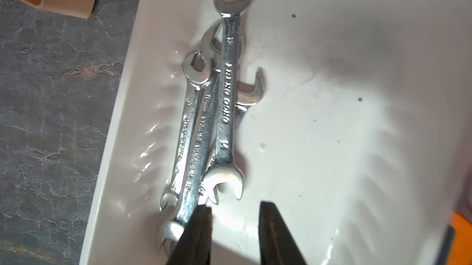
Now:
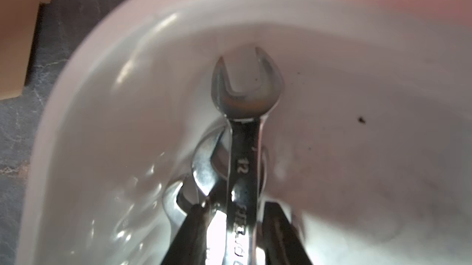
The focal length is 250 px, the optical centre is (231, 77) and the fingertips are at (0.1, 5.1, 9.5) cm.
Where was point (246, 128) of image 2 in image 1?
[232, 20]
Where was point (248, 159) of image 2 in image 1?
[233, 37]
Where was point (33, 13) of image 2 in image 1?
out of view
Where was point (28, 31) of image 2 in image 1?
out of view
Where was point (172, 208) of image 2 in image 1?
[188, 71]
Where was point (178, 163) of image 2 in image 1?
[192, 46]
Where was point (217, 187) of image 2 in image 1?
[214, 55]
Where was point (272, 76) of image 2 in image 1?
out of view
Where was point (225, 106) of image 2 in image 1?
[222, 8]
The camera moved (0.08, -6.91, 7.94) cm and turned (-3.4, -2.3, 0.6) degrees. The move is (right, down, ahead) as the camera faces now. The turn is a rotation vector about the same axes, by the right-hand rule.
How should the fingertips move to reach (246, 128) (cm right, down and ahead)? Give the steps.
Match in image 1: (232, 20)
Lens distortion: small, but non-square pixels can throw off triangulation
Estimated depth ≈ 9.8 cm
Right of the camera ≈ 0.6 cm
Down from the camera ≈ 1.8 cm
Offset = (right, down, depth) - fingertips = (0.6, 1.8, 9.8) - (0.1, 5.1, 9.5) = (0.5, -3.3, 0.3) cm
If I closed now, would that point be between the fingertips? no
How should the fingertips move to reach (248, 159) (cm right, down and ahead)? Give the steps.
Match in image 1: (233, 37)
Lens distortion: small, but non-square pixels can throw off triangulation
Estimated depth ≈ 9.6 cm
Right of the camera ≈ 0.6 cm
Down from the camera ≈ 2.9 cm
Offset = (right, down, depth) - fingertips = (0.6, 2.9, 9.6) - (0.1, 5.1, 9.5) = (0.5, -2.2, 0.1) cm
If I closed now, would that point be between the fingertips? no
